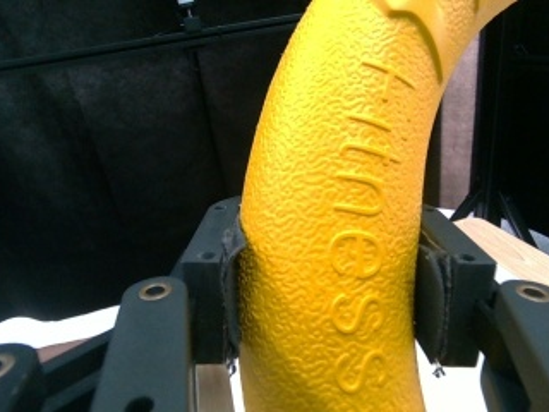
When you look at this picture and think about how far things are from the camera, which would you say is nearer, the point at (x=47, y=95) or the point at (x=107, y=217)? point at (x=47, y=95)
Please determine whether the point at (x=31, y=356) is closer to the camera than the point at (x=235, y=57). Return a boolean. True
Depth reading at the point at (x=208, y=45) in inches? 45
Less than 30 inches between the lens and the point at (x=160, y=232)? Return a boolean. False
